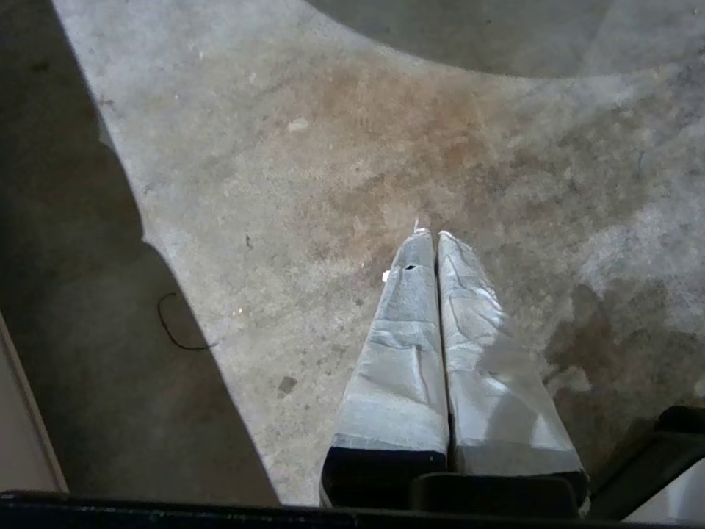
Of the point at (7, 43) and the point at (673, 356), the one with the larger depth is the point at (7, 43).
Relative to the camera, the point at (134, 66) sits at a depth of 67.5 centimetres.
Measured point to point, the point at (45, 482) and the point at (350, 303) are 35.0 centimetres apart.
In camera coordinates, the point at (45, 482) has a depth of 44.7 centimetres.
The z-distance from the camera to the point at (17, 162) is 67.2 centimetres.
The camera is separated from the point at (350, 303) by 59.9 centimetres.
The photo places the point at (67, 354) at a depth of 62.9 centimetres.
